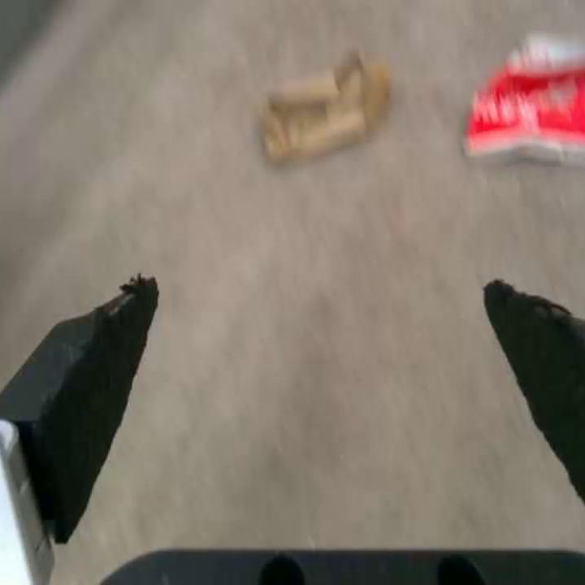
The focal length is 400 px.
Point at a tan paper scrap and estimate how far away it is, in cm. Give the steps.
Location: (323, 110)
Endpoints: (262, 141), (390, 79)
Span in pixels = sqrt((390 - 262)**2 + (141 - 79)**2) = 142 px
True span ~ 18.3 cm
Distance from the camera = focal length * true span / span in pixels = 400 * 18.3 / 142 = 51.5 cm
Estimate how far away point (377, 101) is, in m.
0.518
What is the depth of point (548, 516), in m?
0.329
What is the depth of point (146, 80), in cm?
66.4
